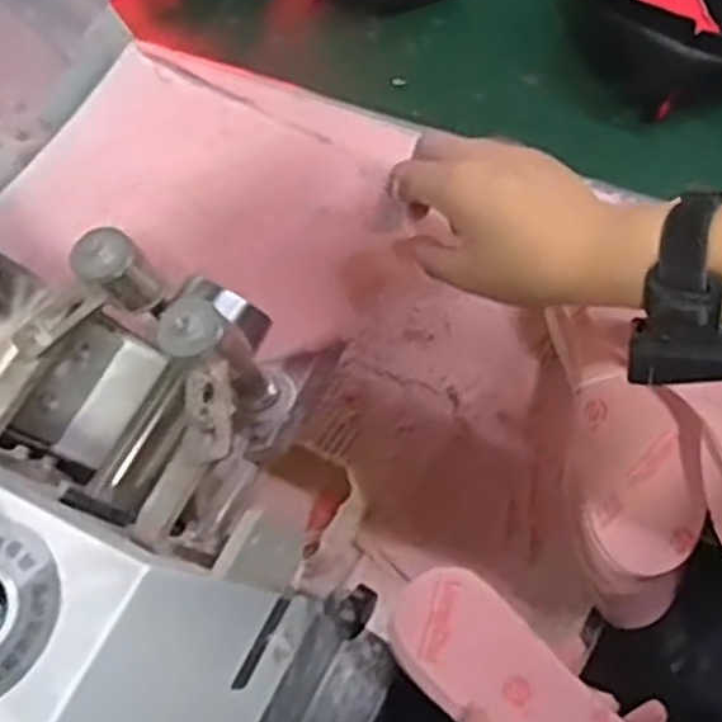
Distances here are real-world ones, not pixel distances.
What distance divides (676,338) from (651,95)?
354 mm

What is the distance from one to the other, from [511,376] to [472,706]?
0.849 ft

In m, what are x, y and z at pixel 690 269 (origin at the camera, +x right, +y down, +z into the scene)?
(0.146, -0.040, 0.368)

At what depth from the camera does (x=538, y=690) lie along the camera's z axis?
44.7 cm

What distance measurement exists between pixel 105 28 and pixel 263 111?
5.97 inches

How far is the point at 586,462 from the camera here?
0.520 metres

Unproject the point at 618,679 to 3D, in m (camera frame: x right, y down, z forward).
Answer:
(0.173, 0.209, 0.577)

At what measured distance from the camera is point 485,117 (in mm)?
763

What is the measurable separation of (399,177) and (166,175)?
347 mm

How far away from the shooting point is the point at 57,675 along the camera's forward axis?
370mm

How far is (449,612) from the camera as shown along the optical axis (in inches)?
18.46

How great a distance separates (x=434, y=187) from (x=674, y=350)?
14.5 centimetres

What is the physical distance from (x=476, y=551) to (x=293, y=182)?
1.046ft

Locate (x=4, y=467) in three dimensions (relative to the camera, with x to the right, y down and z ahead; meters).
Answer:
(-0.173, 0.052, 0.517)

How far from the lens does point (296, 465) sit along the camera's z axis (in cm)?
62.5

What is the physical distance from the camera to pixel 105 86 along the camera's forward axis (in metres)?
0.809

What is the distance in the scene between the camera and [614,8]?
66.4 cm

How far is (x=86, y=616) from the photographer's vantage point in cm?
37.6
